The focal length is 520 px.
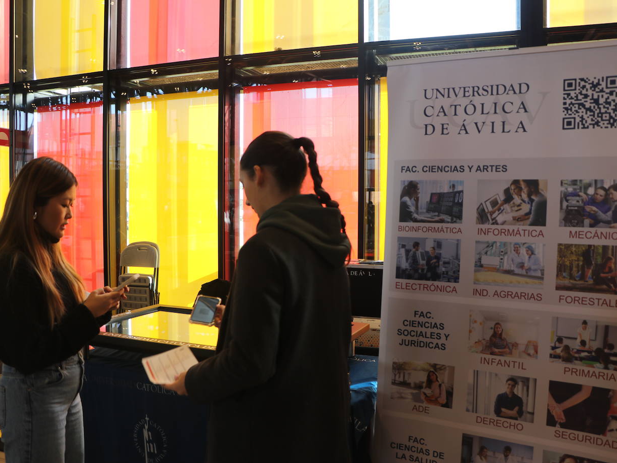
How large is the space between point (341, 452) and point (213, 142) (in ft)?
13.5

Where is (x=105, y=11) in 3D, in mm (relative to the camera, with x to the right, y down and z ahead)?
(-2109, -2285, 5385)

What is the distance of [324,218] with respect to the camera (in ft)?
4.67

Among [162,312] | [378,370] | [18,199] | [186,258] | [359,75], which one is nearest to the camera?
[18,199]

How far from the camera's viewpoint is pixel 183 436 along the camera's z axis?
2328 millimetres

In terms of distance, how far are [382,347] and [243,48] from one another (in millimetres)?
3744

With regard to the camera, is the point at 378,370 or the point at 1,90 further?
the point at 1,90

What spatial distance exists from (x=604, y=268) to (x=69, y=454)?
1.92 m

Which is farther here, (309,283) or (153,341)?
(153,341)

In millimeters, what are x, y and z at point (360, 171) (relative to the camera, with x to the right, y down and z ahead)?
(447, -520, 4502)

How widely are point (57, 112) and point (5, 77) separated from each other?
2.86 ft

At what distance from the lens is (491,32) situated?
4073mm

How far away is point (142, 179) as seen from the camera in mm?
5488

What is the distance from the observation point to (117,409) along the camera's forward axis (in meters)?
2.47

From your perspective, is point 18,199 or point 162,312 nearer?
point 18,199

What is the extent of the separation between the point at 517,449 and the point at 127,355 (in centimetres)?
177

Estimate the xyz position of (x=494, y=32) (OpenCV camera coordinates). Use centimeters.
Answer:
(146, -156, 407)

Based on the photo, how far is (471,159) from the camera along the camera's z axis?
1.94 m

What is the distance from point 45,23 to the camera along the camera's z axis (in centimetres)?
588

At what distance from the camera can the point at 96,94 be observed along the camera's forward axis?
5.62 meters

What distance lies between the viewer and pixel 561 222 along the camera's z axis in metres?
1.82

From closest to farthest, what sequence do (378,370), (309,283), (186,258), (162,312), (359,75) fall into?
(309,283) → (378,370) → (162,312) → (359,75) → (186,258)

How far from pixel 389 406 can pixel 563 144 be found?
3.79ft
